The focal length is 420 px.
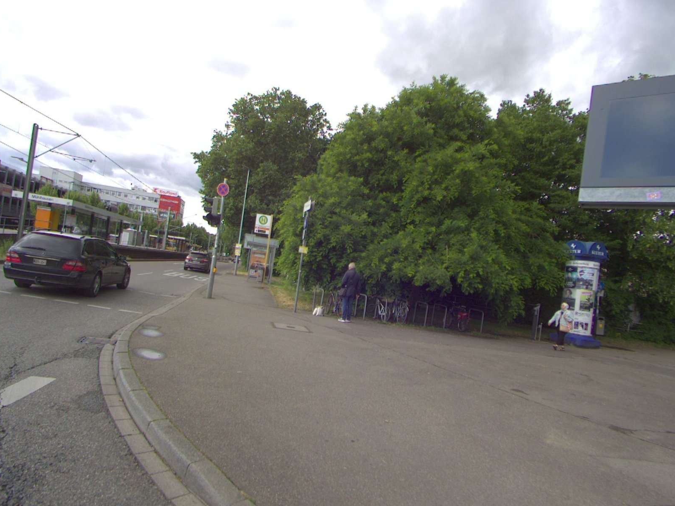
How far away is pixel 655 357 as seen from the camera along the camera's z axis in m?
16.2

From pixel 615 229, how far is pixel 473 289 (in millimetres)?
12206

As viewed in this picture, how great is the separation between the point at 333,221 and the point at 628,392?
10.1 m

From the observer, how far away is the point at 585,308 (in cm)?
1692

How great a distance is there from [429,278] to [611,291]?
46.1 ft

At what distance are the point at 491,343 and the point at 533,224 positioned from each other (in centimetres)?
775

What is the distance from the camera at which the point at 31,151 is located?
2423 cm

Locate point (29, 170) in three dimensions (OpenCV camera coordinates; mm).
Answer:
(-18314, -4703, 24169)

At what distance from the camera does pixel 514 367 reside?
9.15m

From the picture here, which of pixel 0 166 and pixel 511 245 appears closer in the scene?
pixel 511 245

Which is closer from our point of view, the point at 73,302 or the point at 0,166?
the point at 73,302

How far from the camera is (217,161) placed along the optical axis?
4671 cm

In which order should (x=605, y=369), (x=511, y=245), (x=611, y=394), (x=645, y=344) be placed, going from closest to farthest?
(x=611, y=394)
(x=605, y=369)
(x=511, y=245)
(x=645, y=344)

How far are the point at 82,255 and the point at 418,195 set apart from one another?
11.0 meters

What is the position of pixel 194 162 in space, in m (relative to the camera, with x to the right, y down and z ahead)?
(-17.26, -10.45, 49.81)

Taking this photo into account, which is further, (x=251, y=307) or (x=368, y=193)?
(x=368, y=193)

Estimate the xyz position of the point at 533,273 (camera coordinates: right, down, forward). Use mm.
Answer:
(7818, 788, 16910)

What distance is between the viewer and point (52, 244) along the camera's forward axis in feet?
32.5

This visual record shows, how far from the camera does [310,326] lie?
35.0ft

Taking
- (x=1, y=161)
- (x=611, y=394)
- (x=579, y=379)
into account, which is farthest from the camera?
(x=1, y=161)

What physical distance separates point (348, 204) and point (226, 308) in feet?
22.4

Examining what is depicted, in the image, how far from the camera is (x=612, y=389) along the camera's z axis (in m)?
8.35

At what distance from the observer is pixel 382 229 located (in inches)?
631
